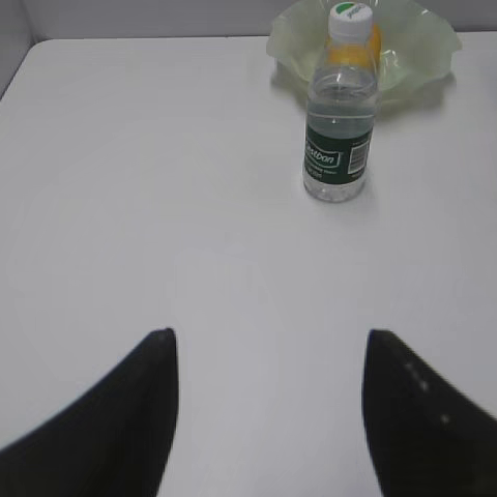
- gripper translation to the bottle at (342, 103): right: 62 mm, up: 24 mm, forward: 315 mm
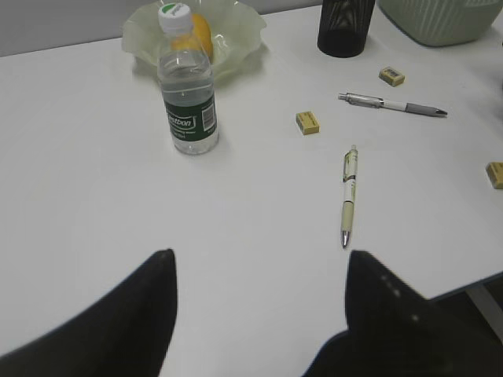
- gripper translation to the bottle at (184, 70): left: 75 mm, up: 33 mm, forward: 314 mm
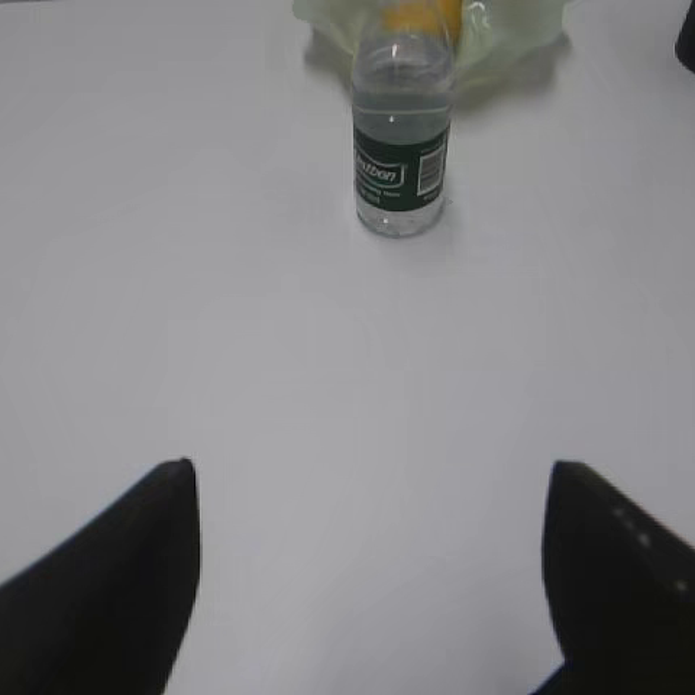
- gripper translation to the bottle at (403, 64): right: 22 mm, up: 67 mm, forward: 303 mm
